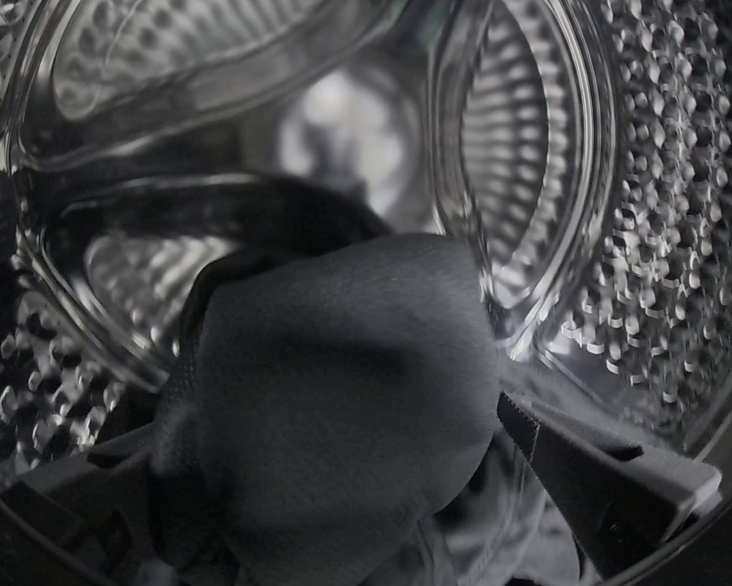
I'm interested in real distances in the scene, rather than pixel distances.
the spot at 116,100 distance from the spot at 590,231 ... 39.9 cm.
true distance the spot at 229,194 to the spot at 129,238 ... 8.8 cm.
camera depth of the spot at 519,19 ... 15.6 cm.
